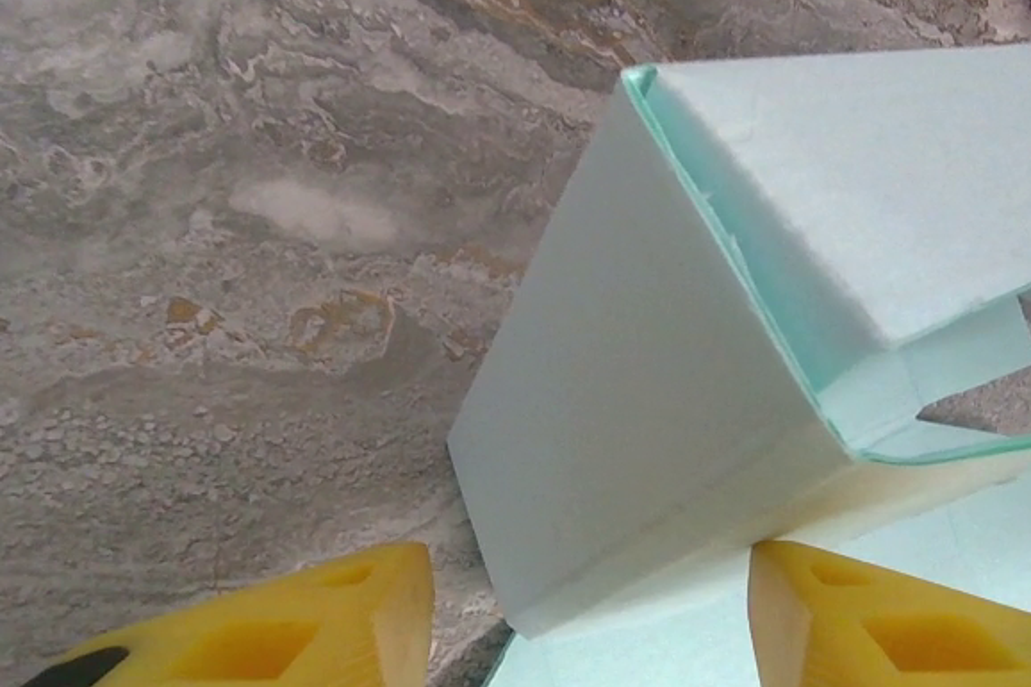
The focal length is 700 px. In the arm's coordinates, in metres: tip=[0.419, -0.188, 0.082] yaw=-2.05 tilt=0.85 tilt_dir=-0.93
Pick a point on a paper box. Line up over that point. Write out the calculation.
Paper box: pixel (791, 252)
Where the gripper would land: (540, 577)
Offset right in the picture ≈ -0.002 m
Offset up in the picture ≈ 0.030 m
Picture right, in the arm's axes = (cos(yaw), sin(yaw)) = (cos(-2.05), sin(-2.05)) = (-0.461, -0.887)
Picture up, in the arm's axes = (-sin(yaw), cos(yaw)) = (0.887, -0.461)
Move = offset right × picture right + offset up × picture up = -0.002 × (-0.461, -0.887) + 0.030 × (0.887, -0.461) = (0.028, -0.012) m
Target = tip + move = (0.419, -0.188) + (0.028, -0.012) = (0.447, -0.200) m
Distance to move = √(0.028² + (-0.012)²) = 0.030 m
Lined up before moving (within 0.02 m)? 0.030 ≥ 0.02, so no
